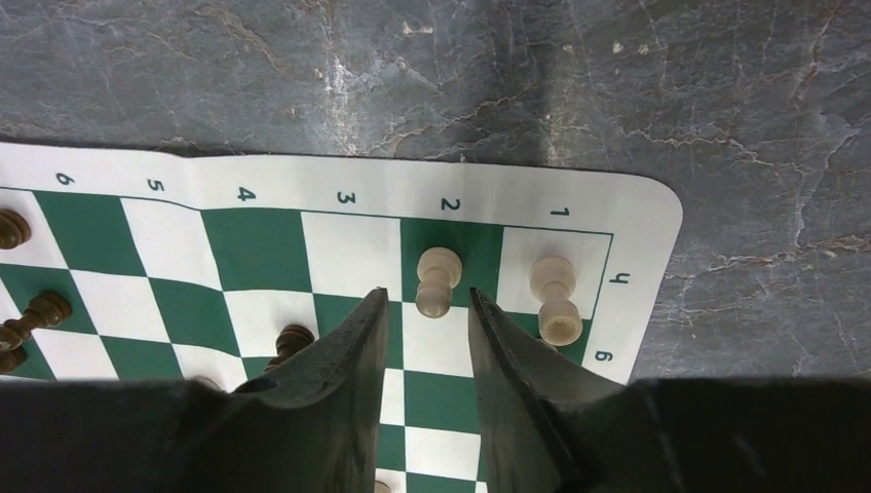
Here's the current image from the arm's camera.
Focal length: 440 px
[request] Sideways move to line up with the board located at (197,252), please. Measure in metres. A rough figure will do. Count right as positive.
[reply] -0.09
[request] would 0.05 m of forward travel leave the gripper short of the board
Answer yes or no.
[reply] no
